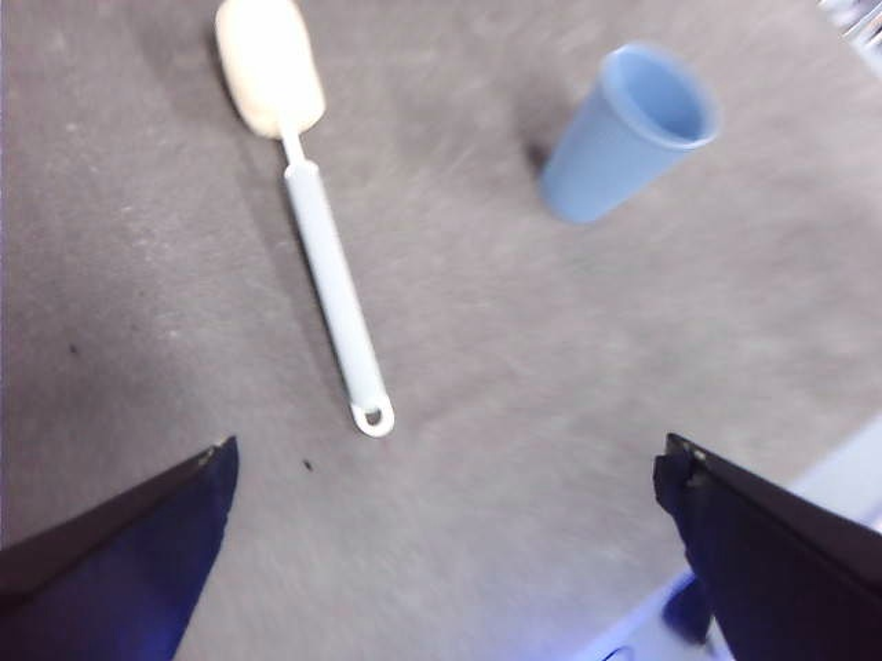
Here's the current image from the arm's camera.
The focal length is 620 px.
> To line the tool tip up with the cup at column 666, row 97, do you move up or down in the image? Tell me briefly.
Move the hand up.
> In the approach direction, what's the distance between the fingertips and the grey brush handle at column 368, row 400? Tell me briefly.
Estimated 18.7 centimetres.
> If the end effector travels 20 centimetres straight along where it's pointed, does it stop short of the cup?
Yes.
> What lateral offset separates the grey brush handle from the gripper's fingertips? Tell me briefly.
My estimate is 4.4 centimetres to the left.
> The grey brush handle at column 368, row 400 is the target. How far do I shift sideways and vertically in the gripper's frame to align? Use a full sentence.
Move the gripper 4.4 centimetres to the left and 8.0 centimetres down.
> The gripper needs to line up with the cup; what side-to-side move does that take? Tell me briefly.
Just about 15.0 centimetres to the right.
